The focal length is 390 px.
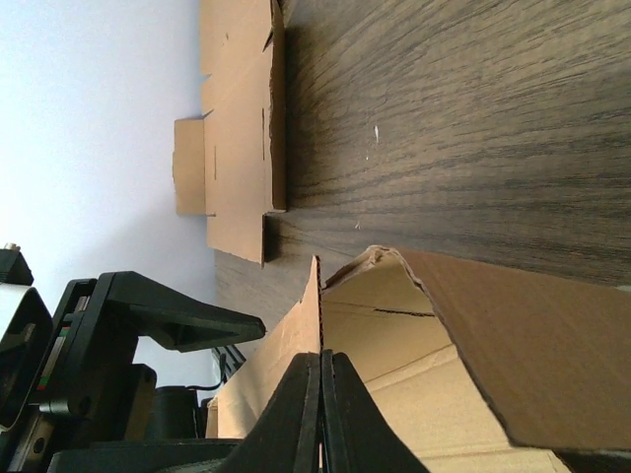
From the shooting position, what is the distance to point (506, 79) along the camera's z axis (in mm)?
161

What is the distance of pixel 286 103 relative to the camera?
37.7 cm

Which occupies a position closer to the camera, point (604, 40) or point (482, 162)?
point (604, 40)

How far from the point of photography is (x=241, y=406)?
208 mm

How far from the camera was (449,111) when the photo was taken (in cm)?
19.0

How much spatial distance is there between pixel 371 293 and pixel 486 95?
10.8cm

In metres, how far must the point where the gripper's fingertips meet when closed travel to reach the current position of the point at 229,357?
0.532

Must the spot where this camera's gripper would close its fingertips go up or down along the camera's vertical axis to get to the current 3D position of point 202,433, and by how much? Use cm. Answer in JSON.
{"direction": "down", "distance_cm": 19.2}

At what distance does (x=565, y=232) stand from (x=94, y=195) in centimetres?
72.1

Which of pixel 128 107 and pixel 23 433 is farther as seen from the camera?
pixel 128 107

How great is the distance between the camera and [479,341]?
0.264 ft

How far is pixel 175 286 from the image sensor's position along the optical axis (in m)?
0.744

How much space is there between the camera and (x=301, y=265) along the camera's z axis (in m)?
0.358

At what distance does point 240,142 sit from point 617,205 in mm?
461

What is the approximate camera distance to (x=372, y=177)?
0.251 metres

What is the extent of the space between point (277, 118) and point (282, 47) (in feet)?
0.236

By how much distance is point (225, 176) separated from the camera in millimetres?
601

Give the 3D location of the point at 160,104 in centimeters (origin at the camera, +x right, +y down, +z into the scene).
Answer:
(-28.6, -24.5, 71.3)

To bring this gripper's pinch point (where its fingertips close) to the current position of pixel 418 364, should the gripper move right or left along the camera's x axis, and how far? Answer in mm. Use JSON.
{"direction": "right", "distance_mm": 45}

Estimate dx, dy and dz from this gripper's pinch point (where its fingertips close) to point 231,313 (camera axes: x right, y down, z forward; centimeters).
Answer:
(-4.4, 0.5, 10.3)

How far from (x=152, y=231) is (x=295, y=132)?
46.6 centimetres

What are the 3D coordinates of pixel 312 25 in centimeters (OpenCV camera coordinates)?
(-0.1, -17.9, 32.3)

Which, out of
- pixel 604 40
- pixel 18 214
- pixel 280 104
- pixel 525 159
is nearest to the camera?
pixel 604 40

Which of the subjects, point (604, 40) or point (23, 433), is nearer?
point (604, 40)

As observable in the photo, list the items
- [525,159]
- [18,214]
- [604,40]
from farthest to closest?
[18,214]
[525,159]
[604,40]

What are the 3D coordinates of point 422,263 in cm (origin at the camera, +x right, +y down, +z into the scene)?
(2.9, 0.7, 10.4)

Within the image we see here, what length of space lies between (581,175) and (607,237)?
0.023 meters
